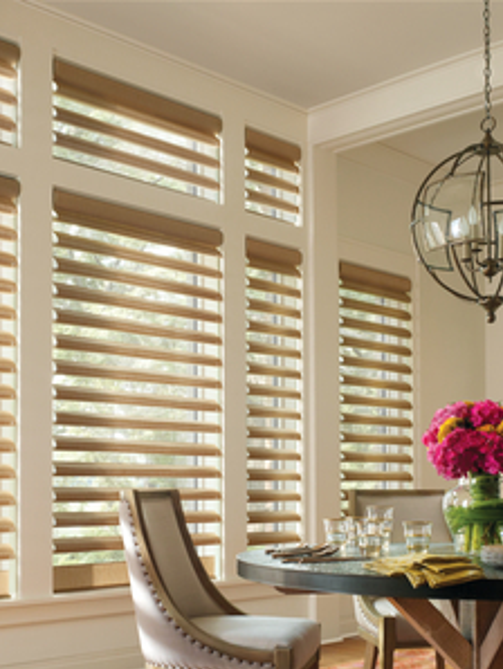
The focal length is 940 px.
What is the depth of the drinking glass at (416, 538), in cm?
267.6
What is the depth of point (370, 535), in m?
2.79
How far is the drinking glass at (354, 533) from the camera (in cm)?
286.9
